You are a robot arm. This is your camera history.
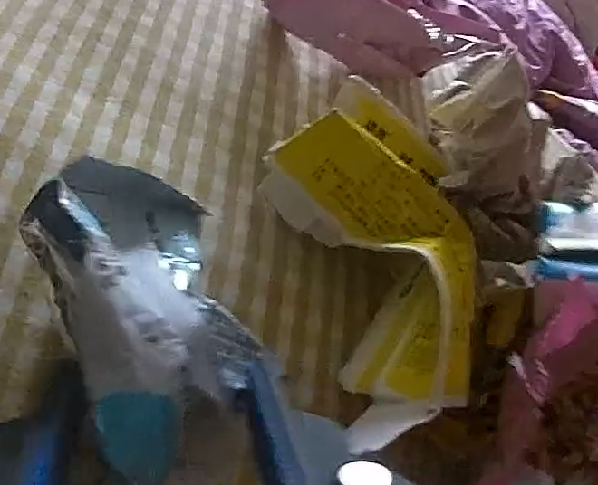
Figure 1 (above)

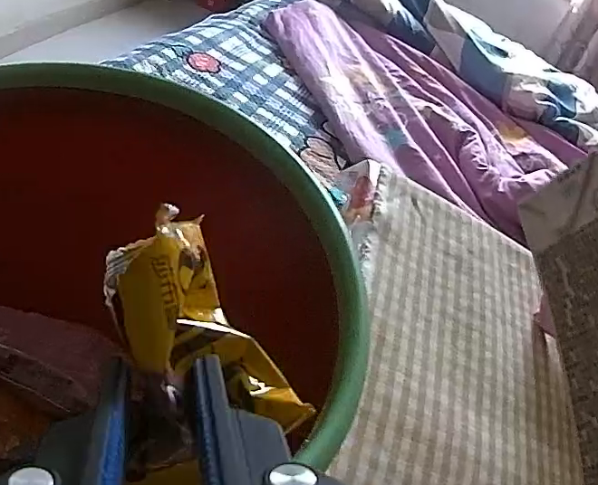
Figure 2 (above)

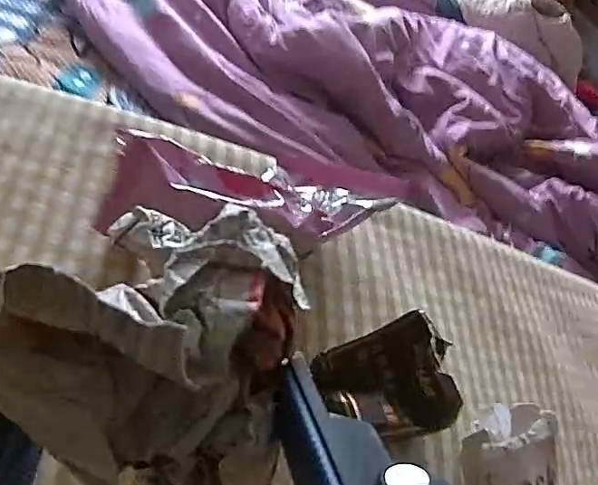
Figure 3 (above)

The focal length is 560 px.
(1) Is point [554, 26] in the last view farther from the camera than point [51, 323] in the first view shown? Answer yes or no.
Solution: yes
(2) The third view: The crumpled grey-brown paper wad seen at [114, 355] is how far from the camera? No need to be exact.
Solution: 83 millimetres
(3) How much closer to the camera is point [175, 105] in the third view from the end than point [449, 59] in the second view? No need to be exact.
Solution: 1428 millimetres
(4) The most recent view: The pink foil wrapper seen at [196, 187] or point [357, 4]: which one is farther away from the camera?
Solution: point [357, 4]
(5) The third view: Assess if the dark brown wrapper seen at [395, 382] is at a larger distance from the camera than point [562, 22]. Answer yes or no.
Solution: no
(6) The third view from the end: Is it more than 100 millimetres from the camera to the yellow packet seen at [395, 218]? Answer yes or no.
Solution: yes
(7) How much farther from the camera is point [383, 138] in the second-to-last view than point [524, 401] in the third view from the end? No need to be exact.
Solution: 1055 millimetres
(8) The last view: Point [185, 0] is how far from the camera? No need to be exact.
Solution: 1015 millimetres
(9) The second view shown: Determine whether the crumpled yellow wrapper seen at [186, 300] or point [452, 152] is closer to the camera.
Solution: the crumpled yellow wrapper seen at [186, 300]
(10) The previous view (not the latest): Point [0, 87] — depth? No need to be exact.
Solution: 236 millimetres
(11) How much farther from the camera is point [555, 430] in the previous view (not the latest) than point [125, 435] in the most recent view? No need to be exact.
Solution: 225 millimetres
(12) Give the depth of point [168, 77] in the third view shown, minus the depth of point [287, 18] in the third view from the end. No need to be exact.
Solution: 636 millimetres
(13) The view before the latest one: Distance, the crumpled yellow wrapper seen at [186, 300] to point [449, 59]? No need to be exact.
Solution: 1663 millimetres
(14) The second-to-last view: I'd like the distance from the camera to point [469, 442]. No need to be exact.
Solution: 273 millimetres
